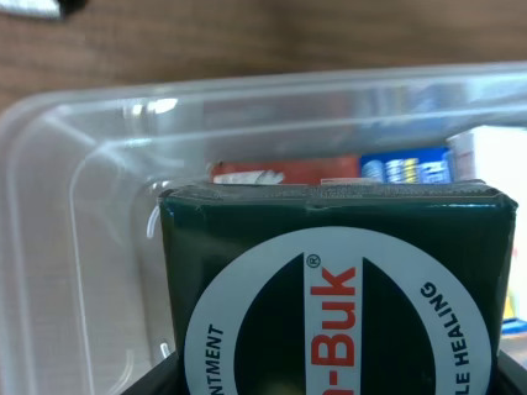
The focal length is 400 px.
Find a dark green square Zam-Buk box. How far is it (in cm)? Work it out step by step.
Location: (337, 279)
Opposite edges: (173, 315), (502, 313)
Apparent size = sqrt((502 - 173)^2 + (315 - 313)^2) = 329 px
True size ≈ 5.8 cm
Depth = focal length * true size / apparent size = 400 * 5.8 / 329 = 7.1 cm
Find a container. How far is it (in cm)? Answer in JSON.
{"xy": [90, 149], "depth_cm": 20.2}
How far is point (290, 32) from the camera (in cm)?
22.6
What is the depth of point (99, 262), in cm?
20.0
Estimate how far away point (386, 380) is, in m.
0.07
